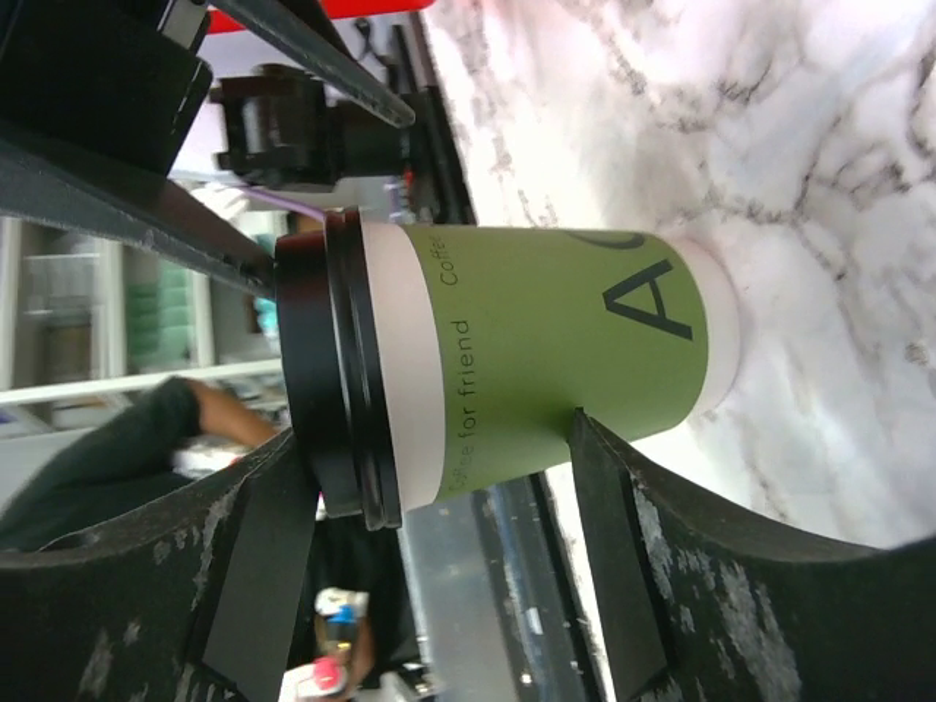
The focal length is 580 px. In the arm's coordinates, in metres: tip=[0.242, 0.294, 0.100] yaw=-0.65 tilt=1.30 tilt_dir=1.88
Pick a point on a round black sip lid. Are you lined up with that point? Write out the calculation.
Round black sip lid: pixel (329, 350)
Where the gripper would land if lowered straight down: (705, 391)
Offset right in the image ≈ 0.011 m, ignoring height (the point only appears left of the landing spot because of the viewpoint)
Offset up in the image ≈ 0.027 m
Image right, in the arm's axes = (cos(yaw), sin(yaw)) = (cos(-0.65), sin(-0.65)) = (0.796, -0.605)
Image up, in the arm's axes = (-sin(yaw), cos(yaw)) = (0.605, 0.796)
Move = offset right * image right + offset up * image up = 0.011 * (0.796, -0.605) + 0.027 * (0.605, 0.796) = (0.025, 0.015) m
New position = tip + move = (0.242, 0.294) + (0.025, 0.015) = (0.267, 0.309) m
Length of the move = sqrt(0.025^2 + 0.015^2) = 0.029 m
Lined up (within 0.02 m)? 0.029 >= 0.02, so no
